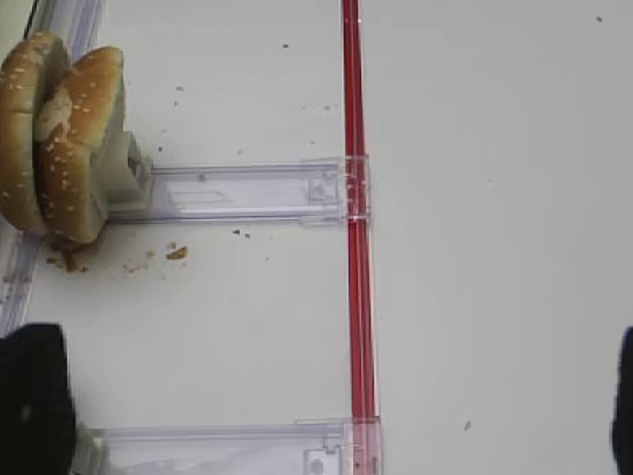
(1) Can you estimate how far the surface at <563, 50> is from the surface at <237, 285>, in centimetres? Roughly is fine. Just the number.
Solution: 24
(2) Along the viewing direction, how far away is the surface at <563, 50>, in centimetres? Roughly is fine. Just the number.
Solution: 46
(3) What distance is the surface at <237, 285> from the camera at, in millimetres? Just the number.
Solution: 383
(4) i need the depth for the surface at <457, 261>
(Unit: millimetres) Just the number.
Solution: 385
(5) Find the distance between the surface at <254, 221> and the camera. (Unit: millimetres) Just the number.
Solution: 402
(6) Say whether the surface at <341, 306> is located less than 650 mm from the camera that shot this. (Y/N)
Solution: Y.
